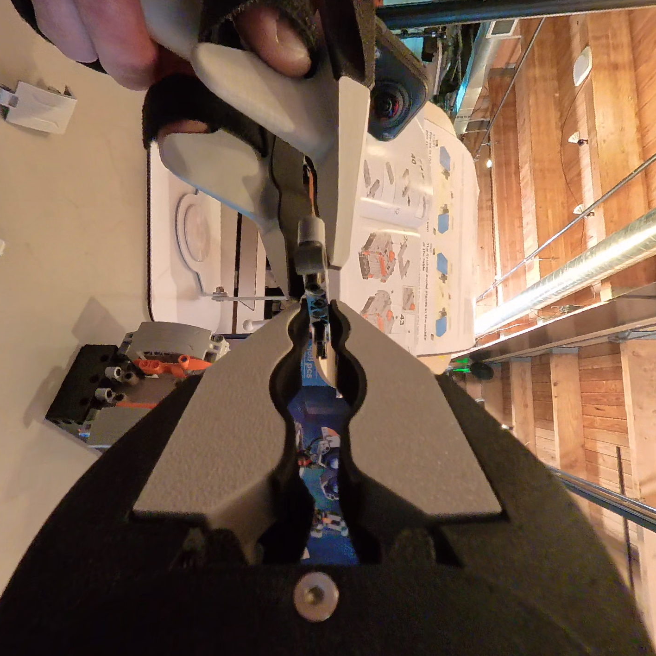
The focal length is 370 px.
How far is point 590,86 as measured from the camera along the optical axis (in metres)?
3.698

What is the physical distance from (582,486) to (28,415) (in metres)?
4.343

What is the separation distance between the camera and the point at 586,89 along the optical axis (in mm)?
3799

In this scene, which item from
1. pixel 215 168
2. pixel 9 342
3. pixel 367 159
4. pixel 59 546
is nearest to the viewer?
pixel 59 546

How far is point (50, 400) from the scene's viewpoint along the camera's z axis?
0.755 ft

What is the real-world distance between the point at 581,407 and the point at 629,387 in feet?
4.157

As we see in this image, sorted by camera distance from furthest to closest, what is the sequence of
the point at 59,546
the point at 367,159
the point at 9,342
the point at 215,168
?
the point at 367,159 → the point at 9,342 → the point at 215,168 → the point at 59,546

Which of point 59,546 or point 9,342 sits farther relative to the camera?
point 9,342

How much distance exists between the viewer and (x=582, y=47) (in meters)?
3.926

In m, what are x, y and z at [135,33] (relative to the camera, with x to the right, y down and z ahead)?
(-0.068, -0.103, 0.133)

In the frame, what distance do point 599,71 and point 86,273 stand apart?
498.3 cm

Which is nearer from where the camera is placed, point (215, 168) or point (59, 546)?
point (59, 546)

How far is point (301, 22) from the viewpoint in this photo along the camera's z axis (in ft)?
0.411

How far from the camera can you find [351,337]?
10.9 centimetres

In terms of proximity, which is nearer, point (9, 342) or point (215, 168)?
point (215, 168)

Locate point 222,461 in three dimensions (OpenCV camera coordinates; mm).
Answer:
(-21, 26, 70)

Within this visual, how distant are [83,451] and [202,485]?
25.0 centimetres

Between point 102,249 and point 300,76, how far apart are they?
22.2 cm

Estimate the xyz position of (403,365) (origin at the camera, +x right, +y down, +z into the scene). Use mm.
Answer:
(19, 10, 98)

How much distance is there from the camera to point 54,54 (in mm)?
238

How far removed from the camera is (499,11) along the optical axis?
93.3 centimetres

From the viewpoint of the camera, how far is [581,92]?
418.1cm

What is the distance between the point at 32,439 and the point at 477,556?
25.8 cm
